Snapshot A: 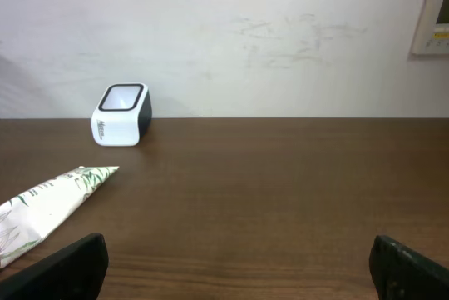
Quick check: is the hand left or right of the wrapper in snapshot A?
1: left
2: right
2
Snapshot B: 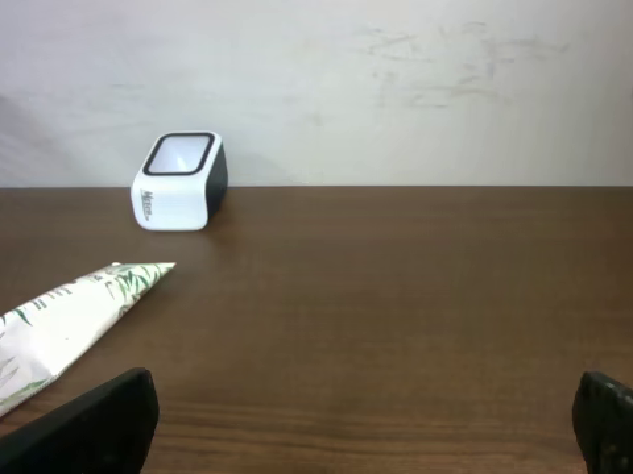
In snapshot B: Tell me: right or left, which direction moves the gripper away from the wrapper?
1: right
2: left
1
